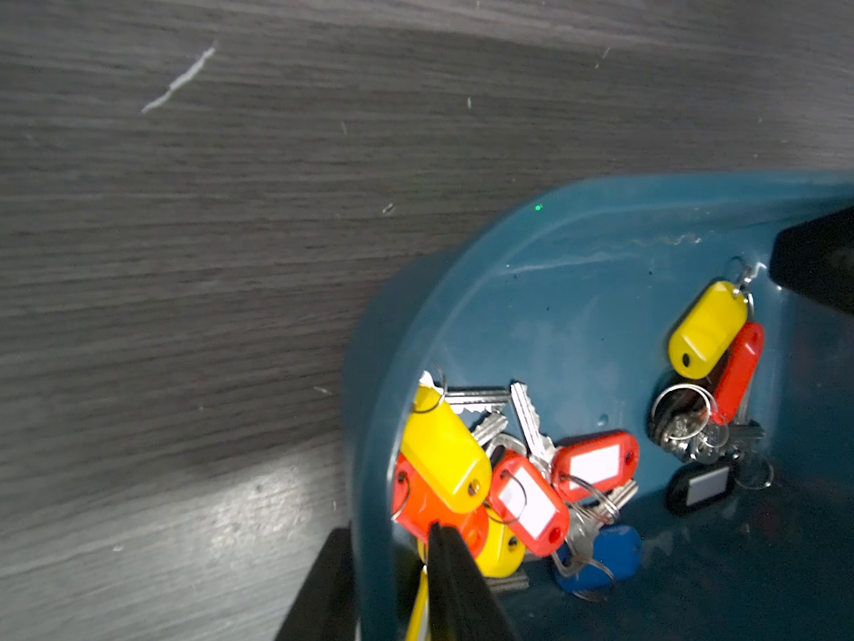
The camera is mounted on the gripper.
**Question:** If this photo were cut into a left photo and a right photo, which one, right or left, would the yellow tag at pixel (701, 339) mostly fit into?
1. left
2. right
**Answer:** 2. right

**Question:** If the red-tagged key at pixel (525, 500) stays put and the yellow tag at pixel (701, 339) is nudged sideways toward it, is the yellow tag at pixel (701, 339) nudged left or right?
1. right
2. left
**Answer:** 2. left

**Question:** If the gripper slid straight sideways into the red-tagged key at pixel (525, 500), which side of the red-tagged key at pixel (525, 500), as the camera sees it, would take the hit, left or right?
1. left
2. right
**Answer:** 1. left

**Question:** Which of the red-tagged key at pixel (525, 500) or the yellow tag at pixel (701, 339) survives longer if the picture is cropped upward from its bottom?
1. the red-tagged key
2. the yellow tag
**Answer:** 2. the yellow tag

